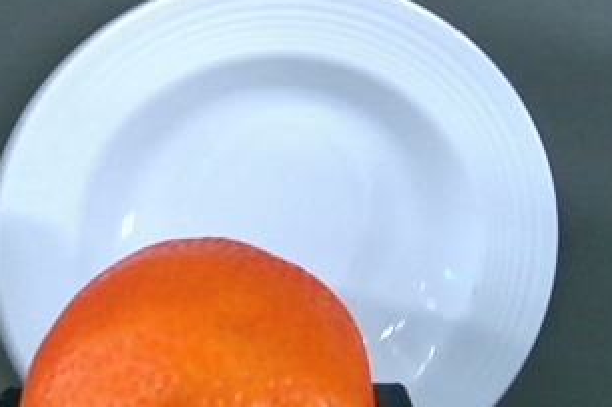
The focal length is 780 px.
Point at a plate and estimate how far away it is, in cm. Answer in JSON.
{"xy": [312, 119], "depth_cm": 31.1}
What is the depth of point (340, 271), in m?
0.326
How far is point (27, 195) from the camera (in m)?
0.295
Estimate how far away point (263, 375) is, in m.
0.122
